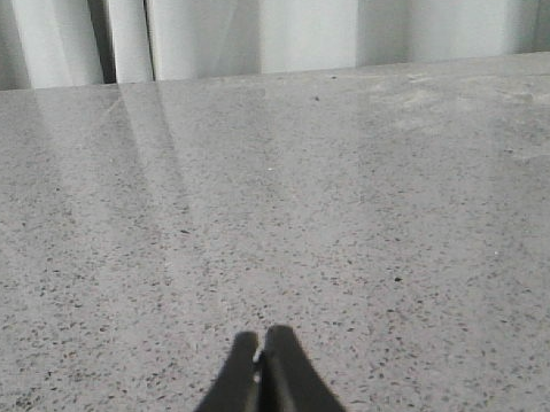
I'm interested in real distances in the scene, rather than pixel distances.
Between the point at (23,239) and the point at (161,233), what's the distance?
3.3 inches
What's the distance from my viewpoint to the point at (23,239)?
13.1 inches
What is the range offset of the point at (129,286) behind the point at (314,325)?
1.4 inches
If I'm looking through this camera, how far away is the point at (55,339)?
9.8 inches
